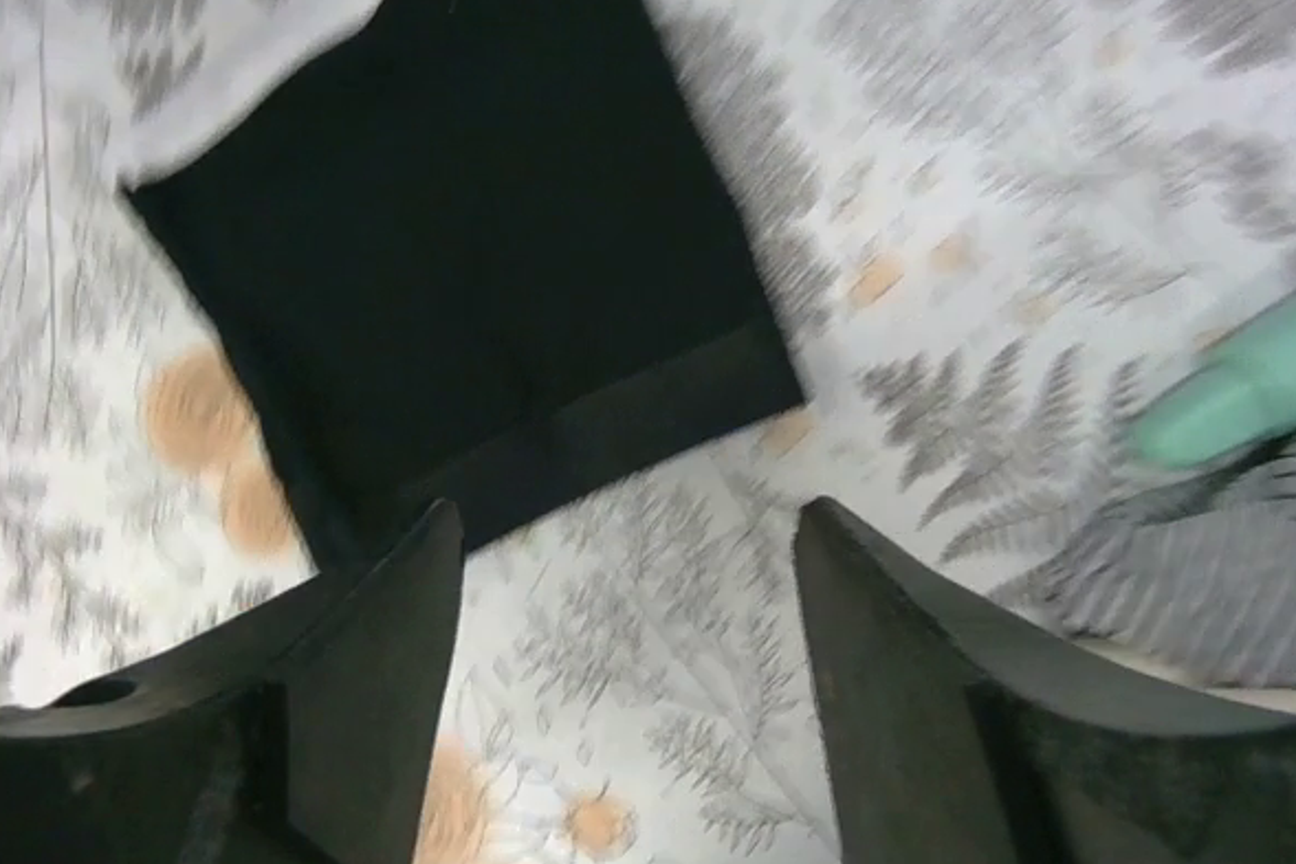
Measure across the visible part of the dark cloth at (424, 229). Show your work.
True size ~ 17.1 cm
Endpoints: (216, 322), (686, 113)
Size in the image = sqrt((686 - 216)**2 + (322 - 113)**2) = 514 px
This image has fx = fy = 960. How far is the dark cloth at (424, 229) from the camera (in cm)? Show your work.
Distance from the camera = focal length * true size / size in the image = 960 * 17.1 / 514 = 31.9 cm
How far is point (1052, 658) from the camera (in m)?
0.085
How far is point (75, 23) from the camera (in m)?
0.348
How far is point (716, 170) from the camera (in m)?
0.313
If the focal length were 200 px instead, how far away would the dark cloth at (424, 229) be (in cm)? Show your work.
Distance from the camera = focal length * true size / size in the image = 200 * 17.1 / 514 = 6.7 cm
